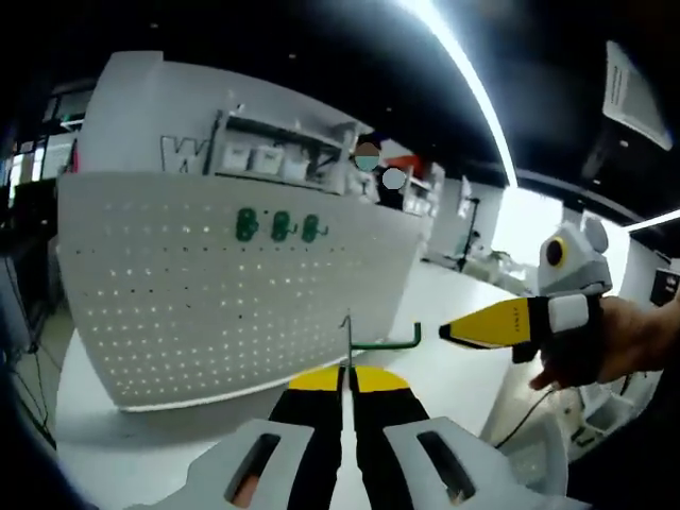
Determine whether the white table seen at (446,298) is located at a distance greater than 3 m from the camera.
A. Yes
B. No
B.
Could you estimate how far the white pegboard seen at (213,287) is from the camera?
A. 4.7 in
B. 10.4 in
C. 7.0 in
B.
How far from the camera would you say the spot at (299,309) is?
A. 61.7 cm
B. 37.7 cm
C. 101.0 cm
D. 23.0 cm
B.
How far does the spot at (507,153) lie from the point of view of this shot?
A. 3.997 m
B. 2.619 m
B.
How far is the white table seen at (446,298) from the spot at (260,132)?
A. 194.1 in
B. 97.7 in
B.
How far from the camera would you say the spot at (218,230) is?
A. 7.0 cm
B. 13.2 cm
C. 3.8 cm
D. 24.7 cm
D.
